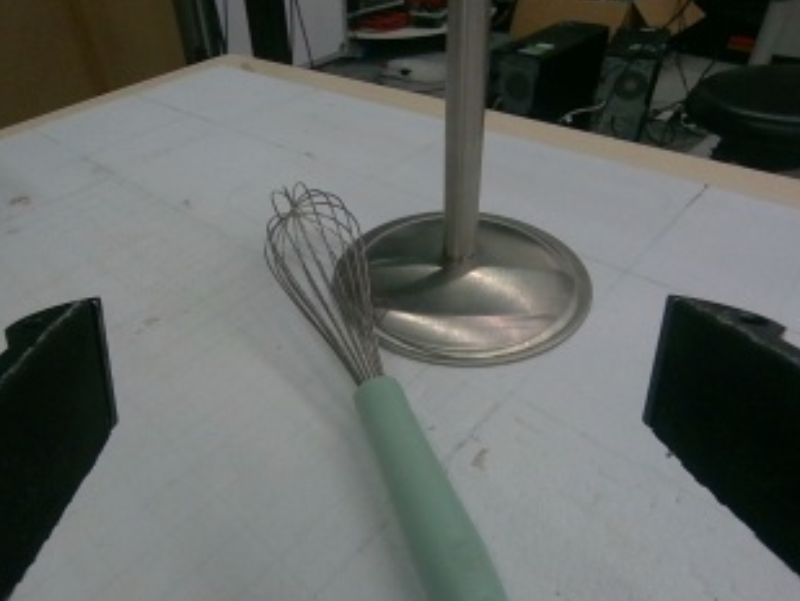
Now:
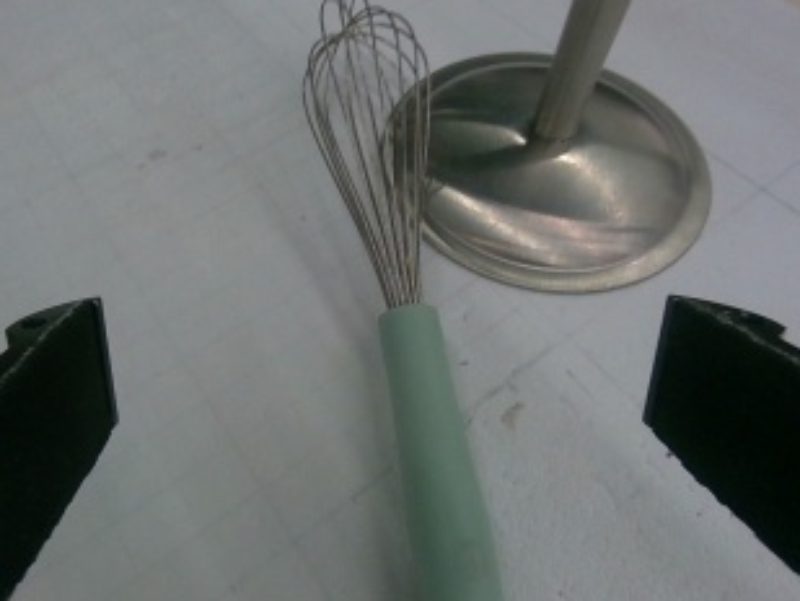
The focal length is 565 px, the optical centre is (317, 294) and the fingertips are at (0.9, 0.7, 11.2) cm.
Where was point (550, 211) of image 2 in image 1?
[472, 312]
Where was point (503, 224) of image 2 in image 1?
[438, 325]
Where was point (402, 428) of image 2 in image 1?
[389, 471]
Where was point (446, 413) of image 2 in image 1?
[422, 451]
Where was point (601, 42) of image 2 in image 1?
[472, 182]
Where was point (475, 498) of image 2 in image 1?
[460, 511]
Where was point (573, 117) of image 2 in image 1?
[471, 239]
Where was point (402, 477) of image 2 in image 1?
[399, 522]
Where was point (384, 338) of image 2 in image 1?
[360, 409]
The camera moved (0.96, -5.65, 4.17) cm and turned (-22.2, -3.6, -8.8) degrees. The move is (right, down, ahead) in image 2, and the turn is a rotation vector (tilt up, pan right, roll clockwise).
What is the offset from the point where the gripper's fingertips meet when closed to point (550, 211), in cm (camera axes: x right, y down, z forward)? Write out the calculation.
Same point in image 1: (472, 312)
Lens distortion: small
Corrected for the turn = (472, 312) rotated by (22.2, 3.6, 8.8) degrees = (534, 112)
Shift in y = 112 - 211 = -99 px
Pixels from centre = 112 - 294 = -182 px
Depth = (focal length * move down - pixels from centre * move ahead) / shift = (565 * (-5.65) - (-182) * 4.17) / (-99) = (-3192.25 - (-758.94)) / (-99) = -2433.31 / (-99) = 24.6 cm
Right of the camera = (x - centre x) * depth / focal length = (550 - 317) * 24.6 / 565 = 10.1 cm
Down from the camera = (y - centre y) * depth / focal length = (211 - 294) * 24.6 / 565 = -3.6 cm
From the fingertips = (right, down, depth) - fingertips = (10.1, -3.6, 24.6) - (0.9, 0.7, 11.2) = (9.2, -4.3, 13.4) cm
Between the fingers? no
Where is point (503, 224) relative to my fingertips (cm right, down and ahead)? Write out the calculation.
Same point in image 1: (438, 325)
Lens distortion: small
Corrected for the turn = (438, 325) rotated by (22.2, 3.6, 8.8) degrees = (494, 121)
Shift in y = 121 - 224 = -103 px
Pixels from centre = 121 - 294 = -173 px
Depth = (focal length * move down - pixels from centre * move ahead) / shift = (565 * (-5.65) - (-173) * 4.17) / (-103) = (-3192.25 - (-721.41)) / (-103) = -2470.84 / (-103) = 24.0 cm
Right of the camera = (x - centre x) * depth / focal length = (503 - 317) * 24.0 / 565 = 7.9 cm
Down from the camera = (y - centre y) * depth / focal length = (224 - 294) * 24.0 / 565 = -3.0 cm
From the fingertips = (right, down, depth) - fingertips = (7.9, -3.0, 24.0) - (0.9, 0.7, 11.2) = (7.0, -3.7, 12.8) cm
Between the fingers? no
